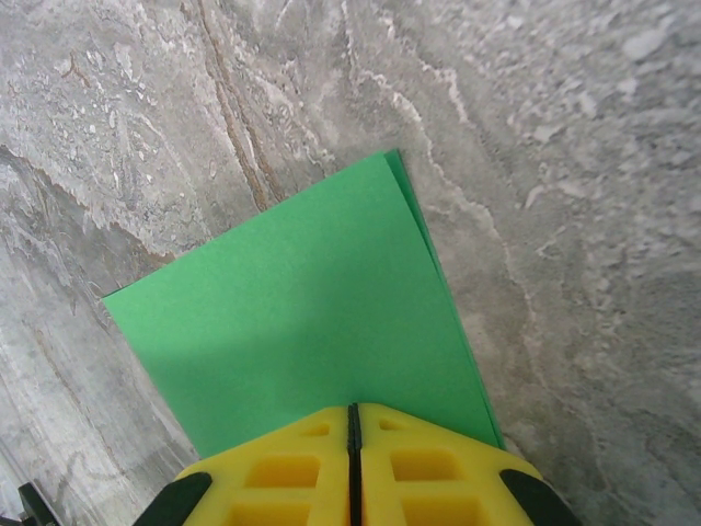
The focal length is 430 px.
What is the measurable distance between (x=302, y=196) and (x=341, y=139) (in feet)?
0.043

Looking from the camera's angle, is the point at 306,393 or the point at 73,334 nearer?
the point at 306,393

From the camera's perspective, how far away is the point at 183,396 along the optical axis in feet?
0.404

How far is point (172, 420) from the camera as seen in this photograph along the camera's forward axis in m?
0.162

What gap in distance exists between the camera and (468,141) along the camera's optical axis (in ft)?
0.210

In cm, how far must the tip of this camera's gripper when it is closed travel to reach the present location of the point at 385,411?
1.2

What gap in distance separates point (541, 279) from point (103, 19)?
134 millimetres

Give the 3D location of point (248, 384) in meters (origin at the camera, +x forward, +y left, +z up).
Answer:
(0.107, 0.026, -0.030)

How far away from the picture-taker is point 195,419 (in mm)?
124

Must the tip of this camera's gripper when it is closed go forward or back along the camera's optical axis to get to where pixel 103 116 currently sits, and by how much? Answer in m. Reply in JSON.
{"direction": "forward", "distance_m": 0.041}

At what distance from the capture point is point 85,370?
0.711 feet

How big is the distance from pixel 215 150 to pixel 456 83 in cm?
6.3

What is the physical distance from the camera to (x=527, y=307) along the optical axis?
65 millimetres

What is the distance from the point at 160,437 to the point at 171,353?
0.077 meters

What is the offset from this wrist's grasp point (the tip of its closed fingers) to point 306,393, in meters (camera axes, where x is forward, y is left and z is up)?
(0.004, 0.012, 0.006)

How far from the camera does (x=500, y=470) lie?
0.063 m

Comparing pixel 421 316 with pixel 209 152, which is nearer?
pixel 421 316

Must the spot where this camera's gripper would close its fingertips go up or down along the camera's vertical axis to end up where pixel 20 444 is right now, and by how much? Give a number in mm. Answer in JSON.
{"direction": "down", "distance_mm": 142}

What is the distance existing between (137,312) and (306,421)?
74 millimetres

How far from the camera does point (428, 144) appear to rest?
6.8cm

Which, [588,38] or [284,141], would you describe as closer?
[588,38]

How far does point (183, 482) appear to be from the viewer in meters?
0.061

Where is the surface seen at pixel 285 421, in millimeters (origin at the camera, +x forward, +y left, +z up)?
(104, 16, -39)

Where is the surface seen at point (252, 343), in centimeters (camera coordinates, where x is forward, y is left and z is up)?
(10.1, 2.4, -1.9)

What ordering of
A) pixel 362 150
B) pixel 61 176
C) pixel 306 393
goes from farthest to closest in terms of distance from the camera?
pixel 61 176 → pixel 306 393 → pixel 362 150

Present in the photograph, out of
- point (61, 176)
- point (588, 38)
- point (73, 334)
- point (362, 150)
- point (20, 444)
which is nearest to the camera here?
point (588, 38)

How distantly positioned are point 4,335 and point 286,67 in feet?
1.199
